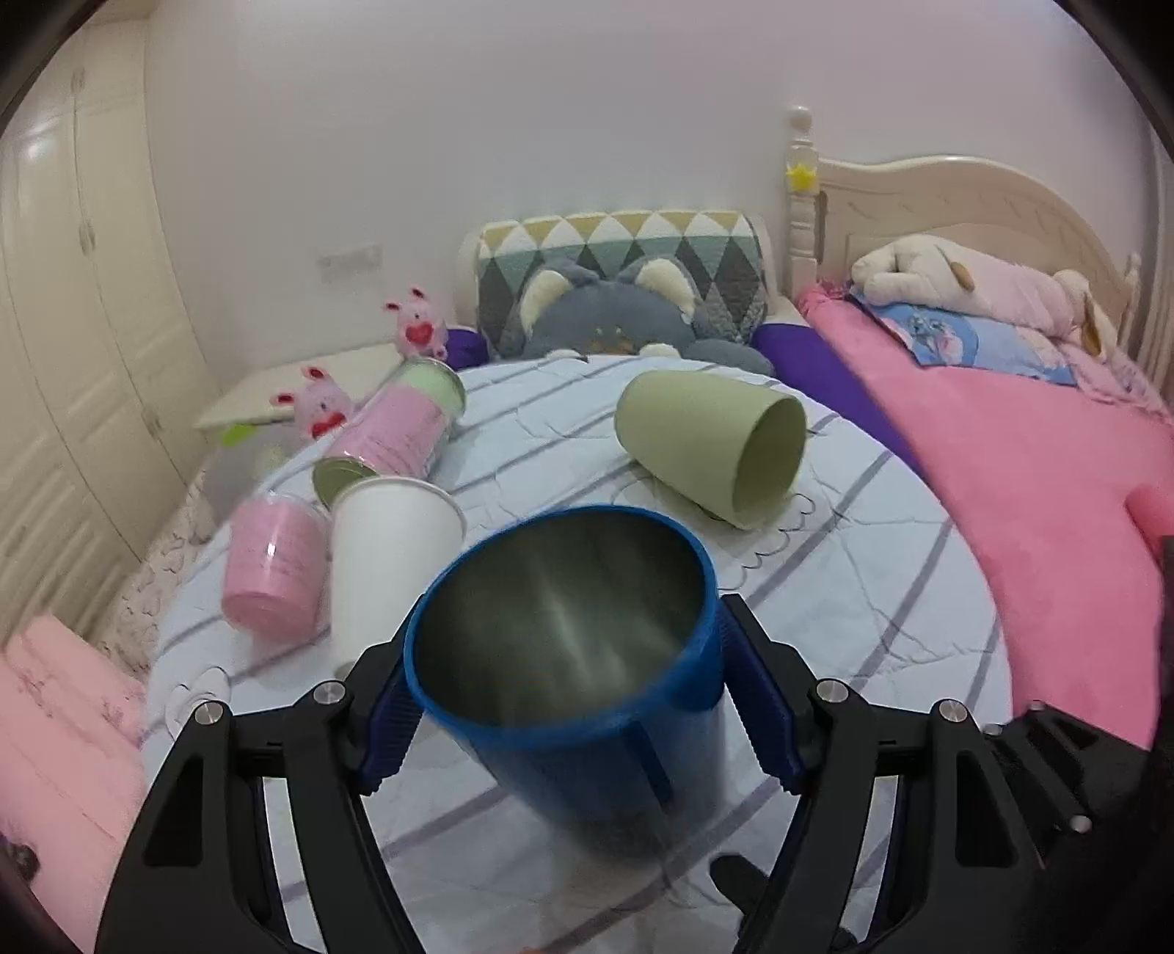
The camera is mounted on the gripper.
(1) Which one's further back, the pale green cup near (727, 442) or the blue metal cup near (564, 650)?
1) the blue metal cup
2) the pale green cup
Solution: 2
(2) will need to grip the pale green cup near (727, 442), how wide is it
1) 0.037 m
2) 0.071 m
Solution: 2
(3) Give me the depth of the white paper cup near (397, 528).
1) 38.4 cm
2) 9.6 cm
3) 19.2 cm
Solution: 3
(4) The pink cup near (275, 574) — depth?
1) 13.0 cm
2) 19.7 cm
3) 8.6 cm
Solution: 2
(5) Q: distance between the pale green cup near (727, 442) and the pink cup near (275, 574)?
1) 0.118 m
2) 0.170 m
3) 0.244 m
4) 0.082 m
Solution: 3
